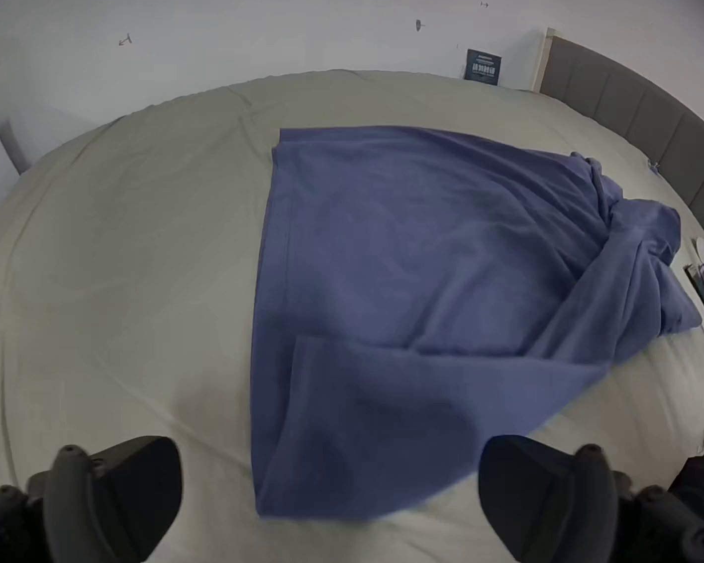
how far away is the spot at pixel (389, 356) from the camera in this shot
Looks like 0.162 m.
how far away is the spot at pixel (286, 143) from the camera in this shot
Looks like 0.322 m.
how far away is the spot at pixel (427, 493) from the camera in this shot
Looks like 0.119 m.
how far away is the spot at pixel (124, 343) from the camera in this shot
Looks like 0.159 m.
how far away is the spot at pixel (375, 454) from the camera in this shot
Looks like 0.130 m.
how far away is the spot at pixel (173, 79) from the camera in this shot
Looks like 0.659 m.
